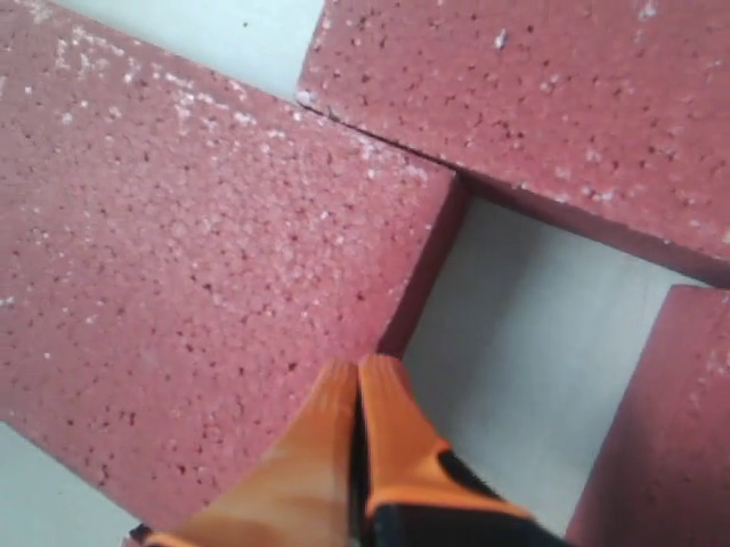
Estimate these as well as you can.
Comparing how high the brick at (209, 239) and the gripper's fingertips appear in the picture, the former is higher.
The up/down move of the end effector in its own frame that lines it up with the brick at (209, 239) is 2.1 cm up.
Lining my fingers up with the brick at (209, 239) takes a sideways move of 4.0 cm to the left.
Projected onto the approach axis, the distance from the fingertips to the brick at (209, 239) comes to 4.2 cm.
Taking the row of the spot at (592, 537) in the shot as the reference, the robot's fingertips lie above it.
